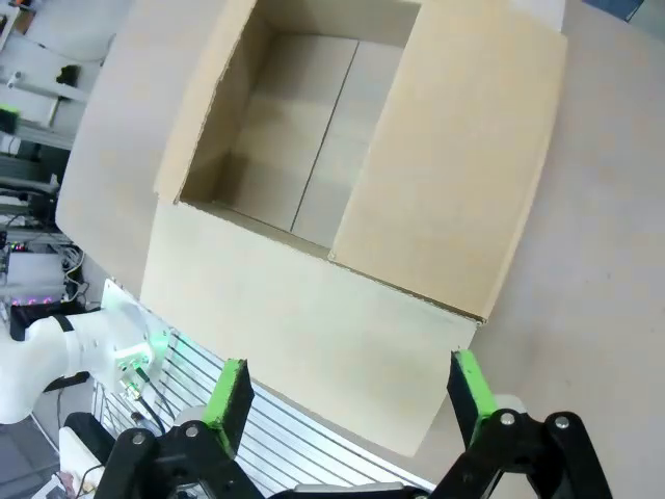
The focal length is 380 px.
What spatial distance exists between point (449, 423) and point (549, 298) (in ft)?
0.55

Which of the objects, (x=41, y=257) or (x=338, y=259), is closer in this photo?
(x=338, y=259)

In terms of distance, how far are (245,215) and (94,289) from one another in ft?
6.42

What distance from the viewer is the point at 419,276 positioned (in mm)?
255

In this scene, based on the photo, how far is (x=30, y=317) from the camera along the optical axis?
58.54 inches

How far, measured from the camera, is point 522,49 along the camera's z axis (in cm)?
22.9

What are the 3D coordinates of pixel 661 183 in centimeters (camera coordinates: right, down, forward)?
(33.7, -7.7, 28.3)

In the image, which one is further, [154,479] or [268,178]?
[268,178]

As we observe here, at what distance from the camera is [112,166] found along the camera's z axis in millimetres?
554

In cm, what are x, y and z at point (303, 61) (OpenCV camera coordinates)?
(-4.1, -23.9, 41.9)

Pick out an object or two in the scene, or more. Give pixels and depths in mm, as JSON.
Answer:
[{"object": "box", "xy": [446, 156], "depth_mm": 243}]

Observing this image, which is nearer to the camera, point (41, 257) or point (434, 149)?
point (434, 149)

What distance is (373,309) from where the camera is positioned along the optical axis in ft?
0.96

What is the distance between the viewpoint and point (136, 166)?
0.53 m

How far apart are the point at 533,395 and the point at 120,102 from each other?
755mm

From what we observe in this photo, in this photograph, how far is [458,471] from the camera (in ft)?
0.25

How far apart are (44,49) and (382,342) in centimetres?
376.5

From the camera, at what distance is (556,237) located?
1.077 feet
